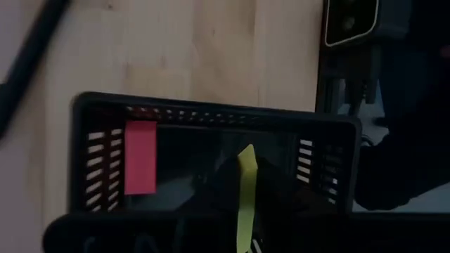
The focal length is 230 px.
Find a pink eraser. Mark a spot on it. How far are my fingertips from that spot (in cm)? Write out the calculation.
Where the fingertips would meet: pixel (247, 168), depth ≈ 11.0 cm
Pink eraser: pixel (139, 129), depth ≈ 14.6 cm
Forward = object depth − fingertip depth = 14.6 − 11.0 = 3.6 cm
Right of the fingertips ≈ -6.6 cm
Down from the fingertips ≈ -1.8 cm
Total distance = √(forward² + right² + down²) = √(3.6² + (-6.6)² + (-1.8)²) = 7.7 cm
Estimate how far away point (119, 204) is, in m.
0.15
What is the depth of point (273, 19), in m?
0.18
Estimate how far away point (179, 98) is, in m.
0.17
